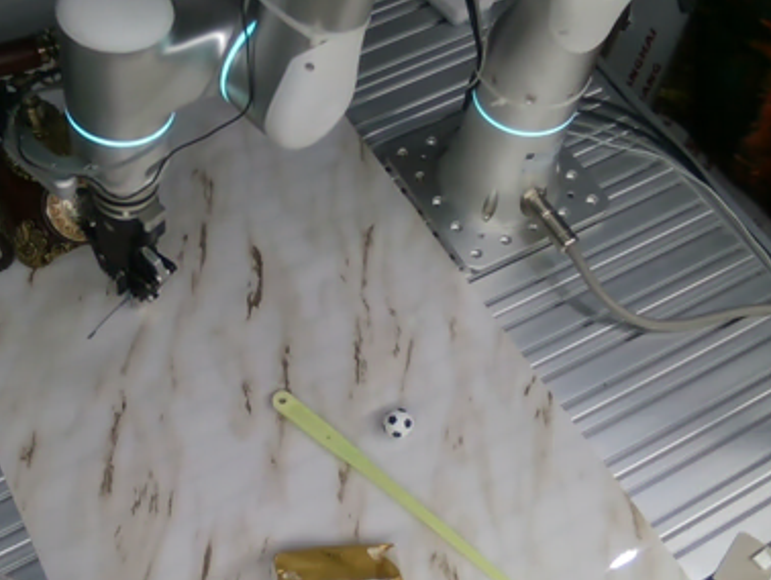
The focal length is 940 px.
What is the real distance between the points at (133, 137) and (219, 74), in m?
0.097
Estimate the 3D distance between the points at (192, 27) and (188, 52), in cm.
2.2
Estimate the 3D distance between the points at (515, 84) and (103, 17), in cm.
49.3
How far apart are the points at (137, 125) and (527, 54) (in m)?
0.429
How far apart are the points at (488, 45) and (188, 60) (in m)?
0.400
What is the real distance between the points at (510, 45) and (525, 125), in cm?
10.4
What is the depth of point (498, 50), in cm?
102.3
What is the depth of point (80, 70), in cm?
79.2
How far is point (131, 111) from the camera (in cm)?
82.6
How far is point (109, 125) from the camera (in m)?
0.838
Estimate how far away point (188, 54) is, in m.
0.804
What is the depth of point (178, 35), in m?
0.784
